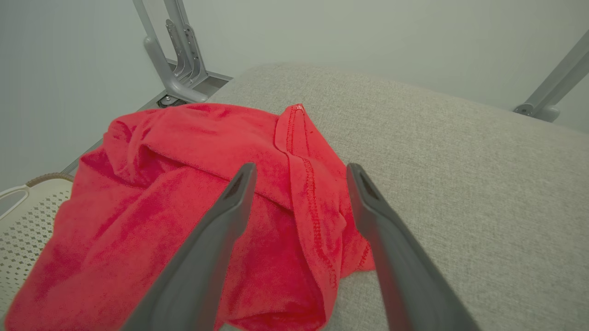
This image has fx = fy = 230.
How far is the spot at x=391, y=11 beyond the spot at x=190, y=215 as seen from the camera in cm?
36.2 cm

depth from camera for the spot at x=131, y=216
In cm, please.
12.3 cm

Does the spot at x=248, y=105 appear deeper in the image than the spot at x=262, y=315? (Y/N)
Y

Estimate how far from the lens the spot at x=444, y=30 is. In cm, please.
47.4 cm

